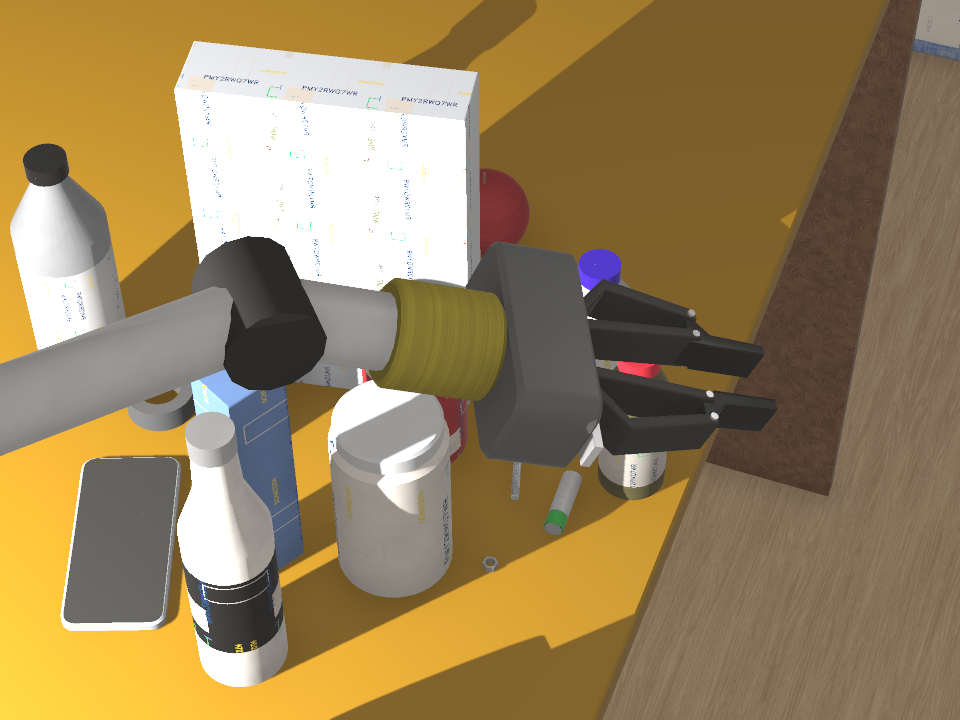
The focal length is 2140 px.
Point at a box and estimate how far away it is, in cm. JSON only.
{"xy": [334, 166], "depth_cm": 144.1}
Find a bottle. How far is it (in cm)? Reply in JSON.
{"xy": [230, 561], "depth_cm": 133.1}
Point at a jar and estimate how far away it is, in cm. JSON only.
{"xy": [391, 489], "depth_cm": 138.6}
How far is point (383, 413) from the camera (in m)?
1.397
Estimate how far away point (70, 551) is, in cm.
150.1
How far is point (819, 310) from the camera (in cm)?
248.7
